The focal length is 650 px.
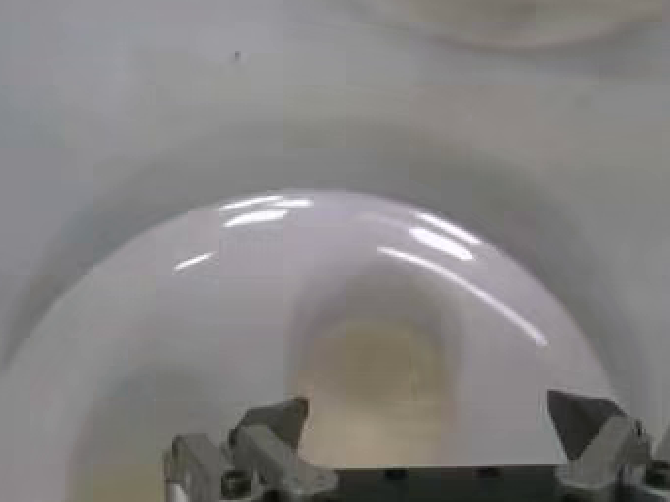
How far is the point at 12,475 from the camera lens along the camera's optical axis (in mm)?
311

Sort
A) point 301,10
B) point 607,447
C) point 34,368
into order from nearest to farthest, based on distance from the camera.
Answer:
point 607,447 < point 34,368 < point 301,10

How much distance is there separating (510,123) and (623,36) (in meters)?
0.083

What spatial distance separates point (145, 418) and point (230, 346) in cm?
5.2

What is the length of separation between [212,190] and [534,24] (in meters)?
0.195

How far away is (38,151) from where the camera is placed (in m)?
0.355

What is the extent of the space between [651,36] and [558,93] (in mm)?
65

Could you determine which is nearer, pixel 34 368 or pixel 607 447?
pixel 607 447

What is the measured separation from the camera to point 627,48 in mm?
347

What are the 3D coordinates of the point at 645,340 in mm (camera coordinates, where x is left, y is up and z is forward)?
(-162, -47, 322)

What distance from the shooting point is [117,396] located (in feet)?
1.056

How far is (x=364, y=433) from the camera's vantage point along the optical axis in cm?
31.9

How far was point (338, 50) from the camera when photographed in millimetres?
355

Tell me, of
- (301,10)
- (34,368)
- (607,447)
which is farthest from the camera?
(301,10)

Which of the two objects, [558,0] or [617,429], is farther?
[558,0]

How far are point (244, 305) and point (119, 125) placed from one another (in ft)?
0.385

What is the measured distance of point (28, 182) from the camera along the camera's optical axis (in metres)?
0.353

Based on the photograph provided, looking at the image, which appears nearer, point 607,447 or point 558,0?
point 607,447

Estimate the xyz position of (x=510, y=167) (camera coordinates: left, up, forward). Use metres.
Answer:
(-0.094, 0.045, 0.341)

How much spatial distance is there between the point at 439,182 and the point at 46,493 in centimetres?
24.1

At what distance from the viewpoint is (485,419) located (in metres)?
0.315

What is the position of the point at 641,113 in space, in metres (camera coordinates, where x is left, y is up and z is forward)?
(-0.168, 0.076, 0.341)

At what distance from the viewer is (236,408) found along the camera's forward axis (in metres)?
0.323
